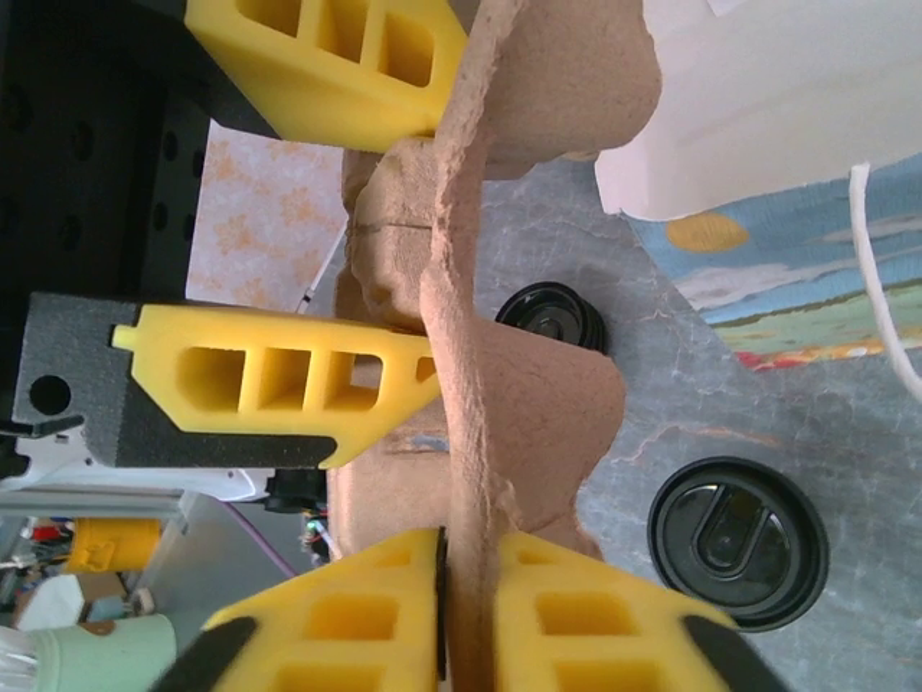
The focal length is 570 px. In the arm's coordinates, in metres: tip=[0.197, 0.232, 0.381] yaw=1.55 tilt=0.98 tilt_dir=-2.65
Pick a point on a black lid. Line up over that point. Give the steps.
Black lid: at (735, 532)
Where the gripper would land: (761, 548)
Gap right in the image ≈ -0.011 m
Gap up in the image ≈ 0.008 m
Image right, in the arm's axes = (cos(yaw), sin(yaw)) = (cos(1.55), sin(1.55)) = (0.021, 1.000)
Image up, in the arm's axes = (-sin(yaw), cos(yaw)) = (-1.000, 0.021)
Move = gap right * image right + gap up * image up = -0.011 * (0.021, 1.000) + 0.008 * (-1.000, 0.021) = (-0.008, -0.011) m
Target = tip + move = (0.197, 0.232) + (-0.008, -0.011) = (0.189, 0.221) m
Length of the move = sqrt((-0.008)^2 + (-0.011)^2) = 0.014 m
Already lined up (within 0.02 m)? 0.014 < 0.02, so yes
